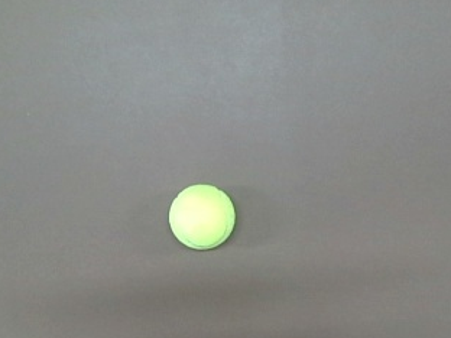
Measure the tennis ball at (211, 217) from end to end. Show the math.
Physical span ≈ 6.8 cm
Edge pixels: (168, 217), (236, 217)
Span in the image = 236 − 168 = 68 px
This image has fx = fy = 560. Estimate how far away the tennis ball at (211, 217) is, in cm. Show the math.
Depth = focal length × physical span ÷ span in the image = 560 × 6.8 ÷ 68 = 56.0 cm
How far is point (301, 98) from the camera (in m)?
0.574
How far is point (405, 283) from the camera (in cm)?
60.9
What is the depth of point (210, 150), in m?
0.583
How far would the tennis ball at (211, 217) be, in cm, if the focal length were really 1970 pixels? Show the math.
Depth = focal length × physical span ÷ span in the image = 1970 × 6.8 ÷ 68 = 197.0 cm
